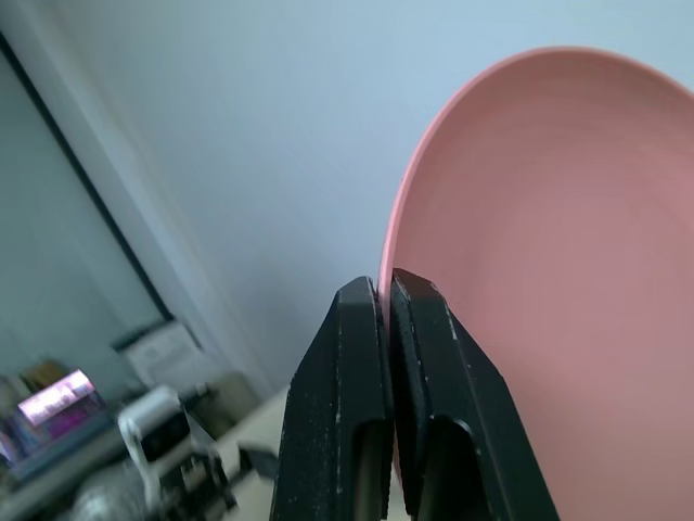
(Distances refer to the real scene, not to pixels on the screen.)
Based on this photo, what's the distance between the point at (634,276) and the point at (482,244)?
6.6cm

Where along the depth axis is the point at (175,469), counting from the camera?
32.2cm

So is the point at (655,219) further from the camera than 10cm, would you say?
yes

For this image, determine the depth of the point at (425,337).
7.1cm

For this image, determine the depth of the point at (558,58).
13.4cm

Would you say the point at (634,276) or the point at (482,244) is farther from the camera?
the point at (634,276)

